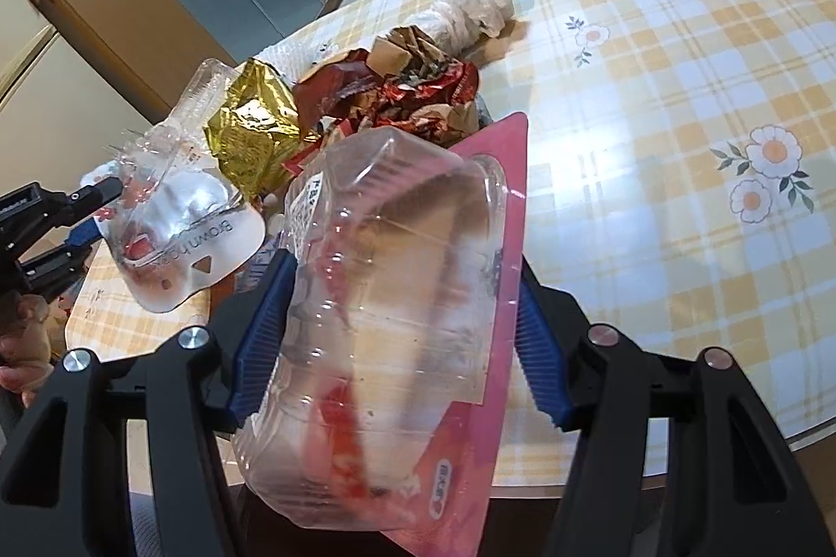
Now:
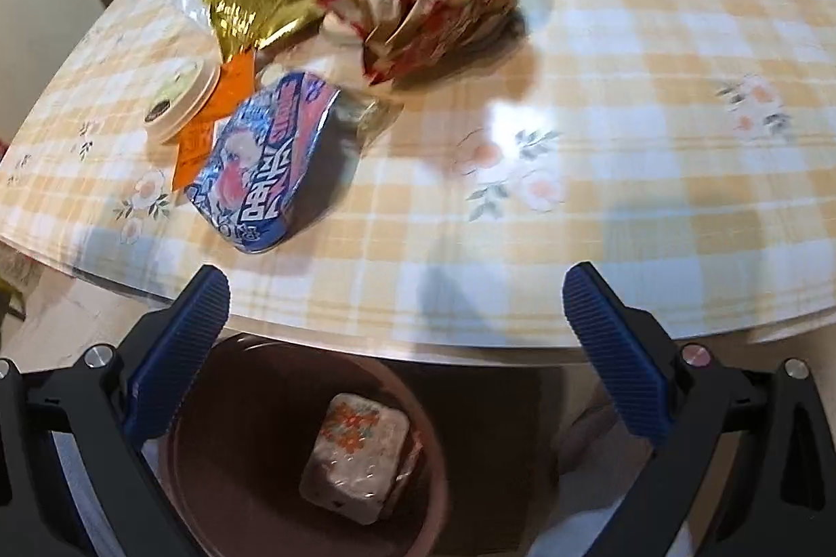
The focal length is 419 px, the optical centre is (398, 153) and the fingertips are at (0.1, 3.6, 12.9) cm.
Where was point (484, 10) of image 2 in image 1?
[442, 141]
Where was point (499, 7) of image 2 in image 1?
[455, 136]
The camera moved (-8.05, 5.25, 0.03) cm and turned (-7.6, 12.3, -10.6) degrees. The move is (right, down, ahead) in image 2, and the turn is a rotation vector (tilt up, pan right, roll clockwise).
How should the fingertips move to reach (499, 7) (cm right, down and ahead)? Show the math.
In image 1: (455, 136)
Lens distortion: small
Corrected for the turn = (455, 136) rotated by (7.6, -12.3, 10.6) degrees = (373, 83)
Shift in x = 373 − 499 = -126 px
Pixels from centre = 373 − 398 = -25 px
Depth = (focal length × move right − pixels from centre × move ahead) / shift = (419 × (-8.05) − (-25) × 0.03) / (-126) = (-3372.95 − (-0.75)) / (-126) = -3372.2 / (-126) = 26.8 cm
Right of the camera ≈ 6.9 cm
Down from the camera ≈ -9.9 cm
From the fingertips = (right, down, depth) − fingertips = (6.9, -9.9, 26.8) − (0.1, 3.6, 12.9) = (6.8, -13.5, 13.9) cm
Between the fingers? no
